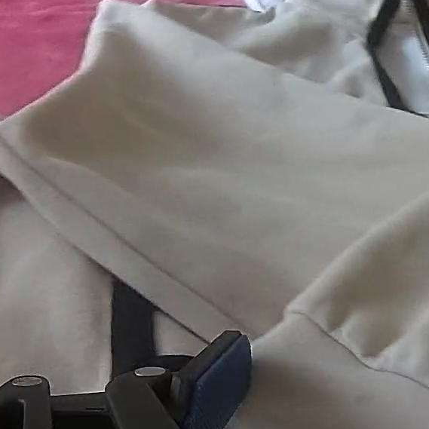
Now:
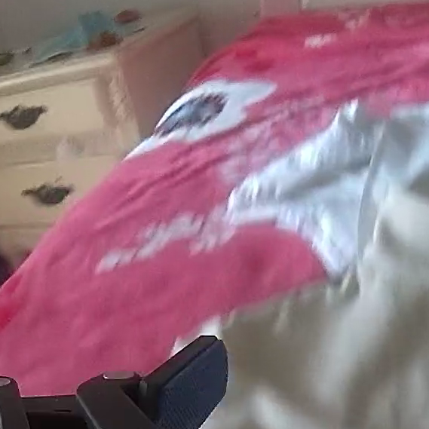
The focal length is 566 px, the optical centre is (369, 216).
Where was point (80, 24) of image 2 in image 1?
out of view
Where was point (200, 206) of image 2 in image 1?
out of view
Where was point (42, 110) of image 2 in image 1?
out of view
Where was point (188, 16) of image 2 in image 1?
out of view
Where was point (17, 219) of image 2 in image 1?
out of view
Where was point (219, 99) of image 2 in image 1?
out of view
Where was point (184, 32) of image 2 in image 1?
out of view
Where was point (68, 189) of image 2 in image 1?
out of view
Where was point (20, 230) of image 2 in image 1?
out of view
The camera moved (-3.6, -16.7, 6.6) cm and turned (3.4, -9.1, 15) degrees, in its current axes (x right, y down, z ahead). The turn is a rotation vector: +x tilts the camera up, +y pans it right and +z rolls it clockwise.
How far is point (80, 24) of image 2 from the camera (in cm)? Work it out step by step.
Match in image 1: out of view, so can't triangulate
Depth ≈ 101.9 cm
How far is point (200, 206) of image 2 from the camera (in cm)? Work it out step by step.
Match in image 1: out of view, so can't triangulate
Depth ≈ 52.0 cm
